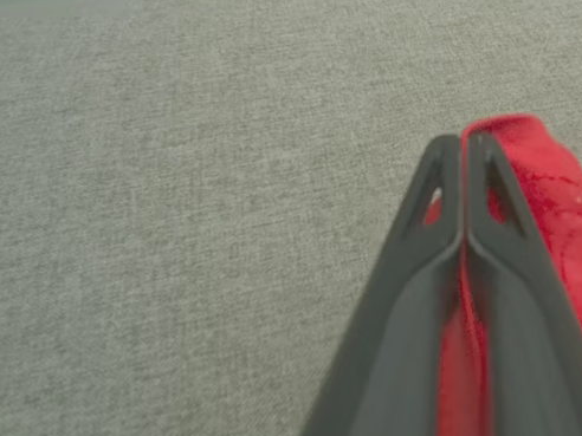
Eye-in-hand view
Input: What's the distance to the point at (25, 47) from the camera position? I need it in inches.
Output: ~9.9 inches
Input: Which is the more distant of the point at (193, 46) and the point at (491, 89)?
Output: the point at (193, 46)
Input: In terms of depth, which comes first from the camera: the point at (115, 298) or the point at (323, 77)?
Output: the point at (115, 298)
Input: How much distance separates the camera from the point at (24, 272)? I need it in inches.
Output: ~7.1 inches
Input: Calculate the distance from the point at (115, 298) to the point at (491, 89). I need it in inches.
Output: ~5.1 inches
